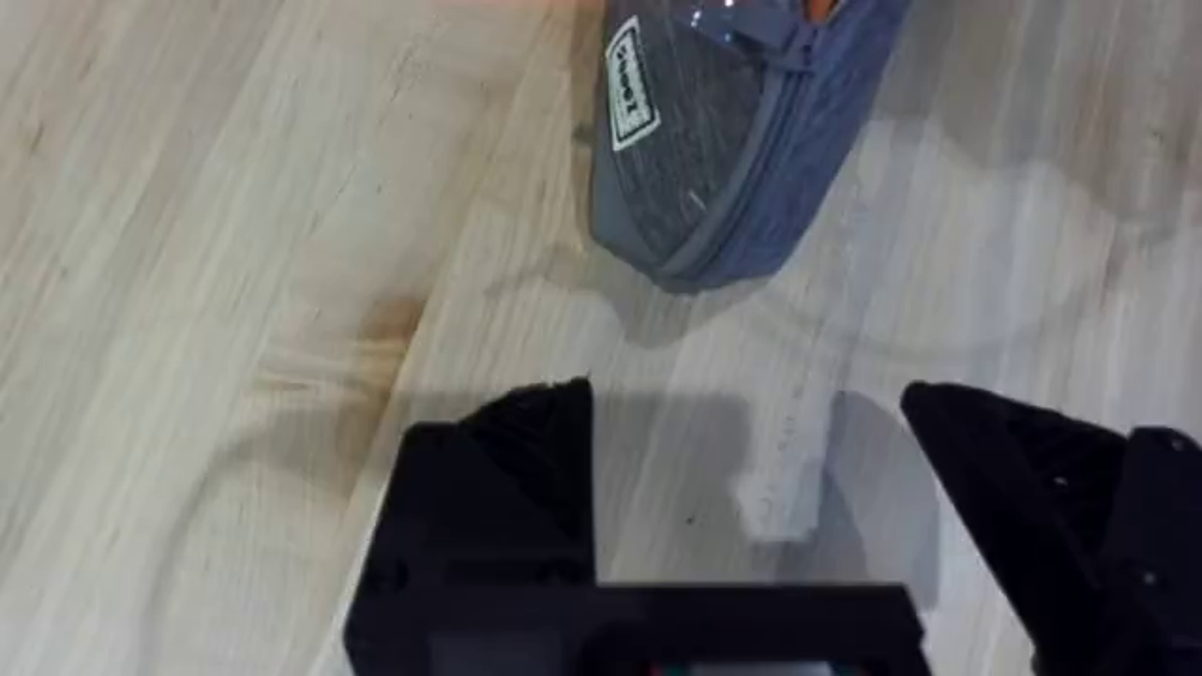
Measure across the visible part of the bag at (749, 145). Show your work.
Real size ≈ 8.4 cm
Endpoints: (596, 145), (851, 145)
Size in the image = 851 - 596 = 255 px
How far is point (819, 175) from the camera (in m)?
0.21
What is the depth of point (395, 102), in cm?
25.5
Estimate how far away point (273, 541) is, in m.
0.23
